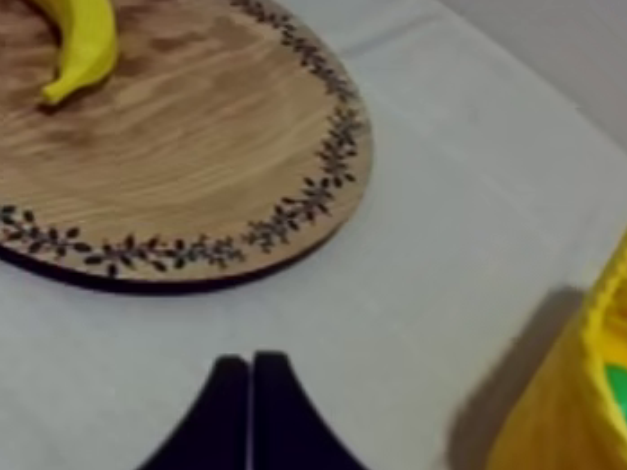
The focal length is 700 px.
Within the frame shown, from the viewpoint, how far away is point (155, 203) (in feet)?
1.128

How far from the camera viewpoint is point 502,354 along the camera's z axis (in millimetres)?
379

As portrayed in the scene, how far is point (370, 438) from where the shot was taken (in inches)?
12.25

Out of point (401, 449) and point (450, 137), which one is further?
point (450, 137)

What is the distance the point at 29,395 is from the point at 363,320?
17.1 cm

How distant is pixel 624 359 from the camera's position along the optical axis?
415 mm

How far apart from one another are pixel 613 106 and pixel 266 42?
34.1cm

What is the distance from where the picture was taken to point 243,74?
0.443 meters

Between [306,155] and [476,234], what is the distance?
0.122 metres

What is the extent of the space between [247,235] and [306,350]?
0.209 ft

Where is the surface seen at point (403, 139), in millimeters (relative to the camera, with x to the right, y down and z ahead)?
(61, -65, 469)

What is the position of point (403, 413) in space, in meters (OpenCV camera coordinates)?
(0.043, 0.086, 0.327)

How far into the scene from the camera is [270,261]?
0.337m

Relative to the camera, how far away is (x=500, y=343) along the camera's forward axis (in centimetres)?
38.4

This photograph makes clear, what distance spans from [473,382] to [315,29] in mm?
297

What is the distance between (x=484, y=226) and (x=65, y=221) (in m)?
0.263

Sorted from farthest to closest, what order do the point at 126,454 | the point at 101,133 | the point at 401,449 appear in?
1. the point at 101,133
2. the point at 401,449
3. the point at 126,454

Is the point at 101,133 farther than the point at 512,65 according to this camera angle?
No

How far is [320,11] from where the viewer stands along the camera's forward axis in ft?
1.767

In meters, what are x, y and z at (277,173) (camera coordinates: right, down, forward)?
(-0.020, -0.035, 0.389)

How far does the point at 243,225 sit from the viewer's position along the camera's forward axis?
13.76 inches

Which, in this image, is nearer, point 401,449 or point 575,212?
point 401,449

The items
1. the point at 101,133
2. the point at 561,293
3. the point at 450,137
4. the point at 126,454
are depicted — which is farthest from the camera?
the point at 450,137
